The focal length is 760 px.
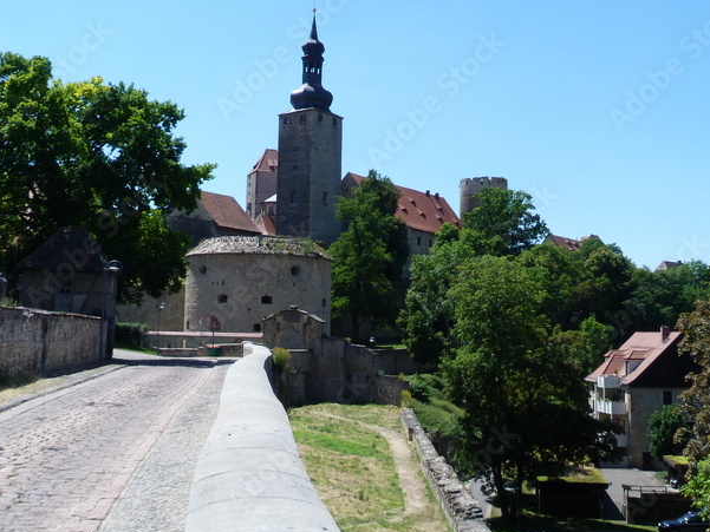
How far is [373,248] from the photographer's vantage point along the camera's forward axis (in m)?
53.9

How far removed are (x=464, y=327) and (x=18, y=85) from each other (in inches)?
756

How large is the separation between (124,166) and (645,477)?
2934 centimetres

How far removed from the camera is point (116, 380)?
17641 mm

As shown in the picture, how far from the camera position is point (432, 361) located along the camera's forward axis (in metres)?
48.2

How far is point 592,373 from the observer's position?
5269cm

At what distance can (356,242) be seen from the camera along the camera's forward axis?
178 ft

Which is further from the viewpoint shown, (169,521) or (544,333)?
(544,333)

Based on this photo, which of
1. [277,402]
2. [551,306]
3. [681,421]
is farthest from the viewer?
[551,306]

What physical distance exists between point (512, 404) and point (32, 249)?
1956 centimetres

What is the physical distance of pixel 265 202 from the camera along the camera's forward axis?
7666cm

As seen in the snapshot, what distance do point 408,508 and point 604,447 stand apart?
20.3 metres

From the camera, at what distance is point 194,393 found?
15.1 meters

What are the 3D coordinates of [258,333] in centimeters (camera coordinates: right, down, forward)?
(-495, 345, 3866)

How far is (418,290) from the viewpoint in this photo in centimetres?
5069

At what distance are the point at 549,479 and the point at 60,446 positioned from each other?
88.0 feet

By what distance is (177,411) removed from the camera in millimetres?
12462

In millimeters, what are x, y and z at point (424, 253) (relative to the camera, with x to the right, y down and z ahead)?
(7231, -1315, 78894)

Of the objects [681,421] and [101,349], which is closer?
[101,349]

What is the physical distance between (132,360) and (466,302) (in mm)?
12765

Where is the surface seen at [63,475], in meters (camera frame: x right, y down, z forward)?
(-2.92, 2.10, 7.52)

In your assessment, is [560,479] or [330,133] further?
[330,133]

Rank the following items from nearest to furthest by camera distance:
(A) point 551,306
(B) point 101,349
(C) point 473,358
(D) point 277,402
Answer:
(D) point 277,402
(B) point 101,349
(C) point 473,358
(A) point 551,306
